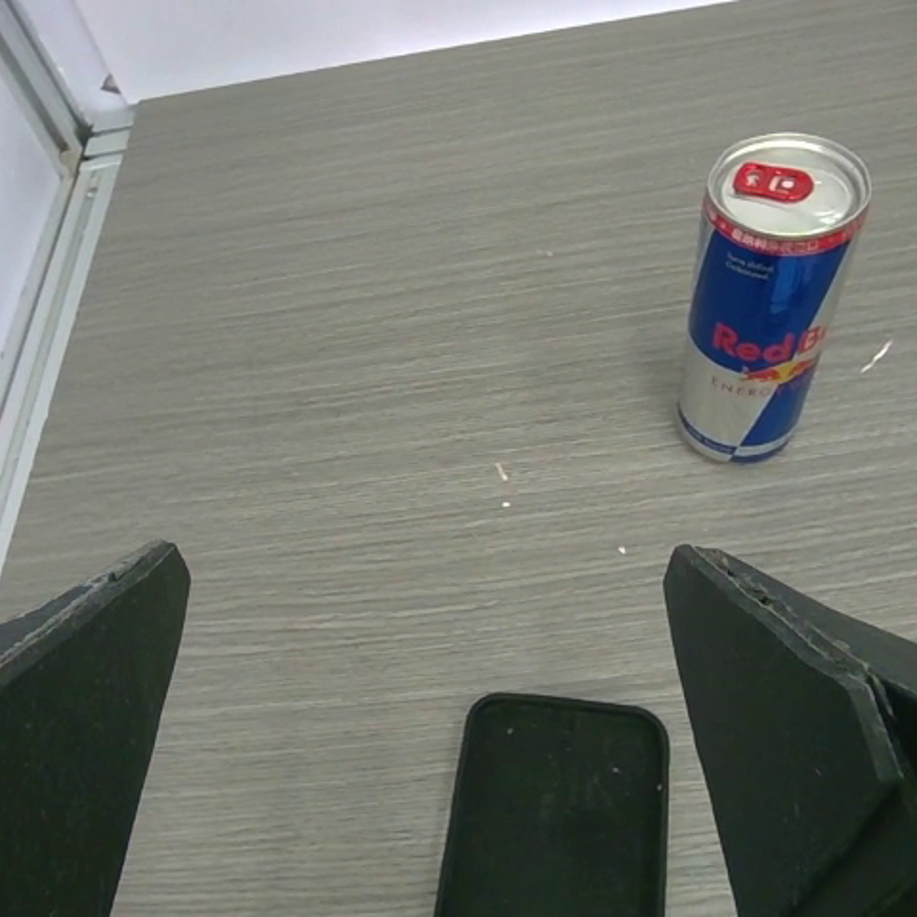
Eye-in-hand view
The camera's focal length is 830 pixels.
The actual length of the Red Bull can at <770, 295> is close to 5.3 in.
For the Red Bull can at <770, 295>, the width is 1.9 in.
The Red Bull can at <770, 295> and the metal rail at <16, 409> sit about 16.0 in from each other.
Of the metal rail at <16, 409> and the black phone case at <560, 805>, the more distant from the viewpoint is the metal rail.
